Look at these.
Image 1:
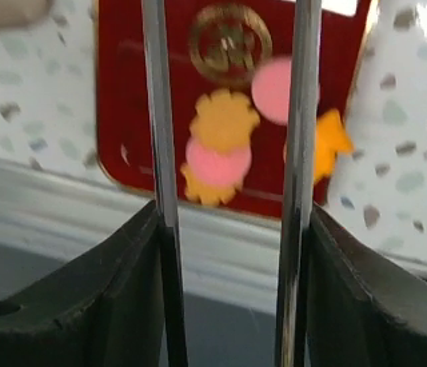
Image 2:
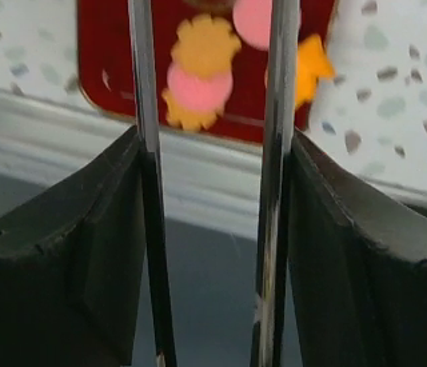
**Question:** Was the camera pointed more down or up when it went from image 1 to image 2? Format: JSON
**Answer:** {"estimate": "down"}

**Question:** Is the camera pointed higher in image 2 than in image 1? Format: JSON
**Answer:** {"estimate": "no"}

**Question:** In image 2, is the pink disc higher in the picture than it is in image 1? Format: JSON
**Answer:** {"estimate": "yes"}

